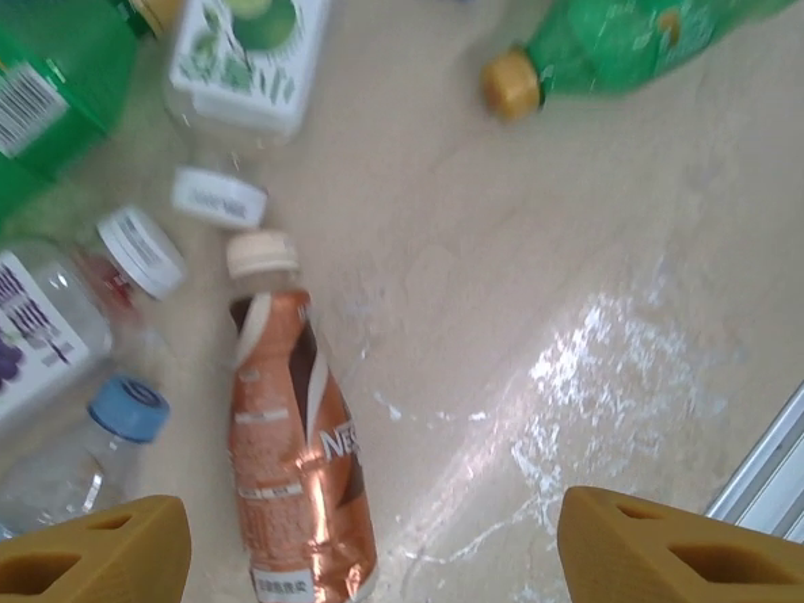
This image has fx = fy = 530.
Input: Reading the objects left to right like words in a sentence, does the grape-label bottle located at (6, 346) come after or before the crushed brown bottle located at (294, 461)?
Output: before
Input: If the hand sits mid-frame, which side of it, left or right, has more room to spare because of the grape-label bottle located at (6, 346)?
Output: right
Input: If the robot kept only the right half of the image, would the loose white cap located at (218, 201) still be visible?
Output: no
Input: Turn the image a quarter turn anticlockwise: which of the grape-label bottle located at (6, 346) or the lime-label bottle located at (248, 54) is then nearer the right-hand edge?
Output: the grape-label bottle
